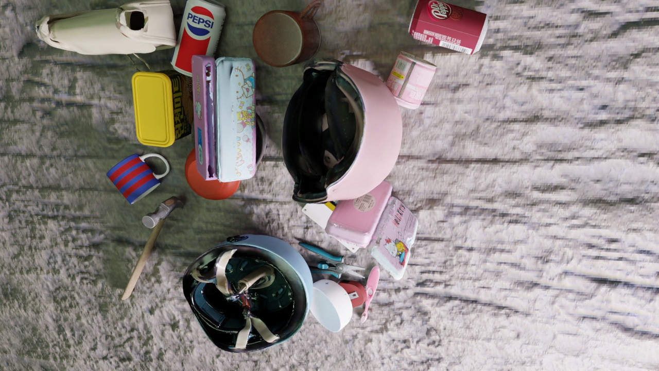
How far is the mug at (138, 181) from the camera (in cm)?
97.1
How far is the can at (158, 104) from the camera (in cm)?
88.5
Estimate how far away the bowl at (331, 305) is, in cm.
95.1
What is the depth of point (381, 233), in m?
0.772
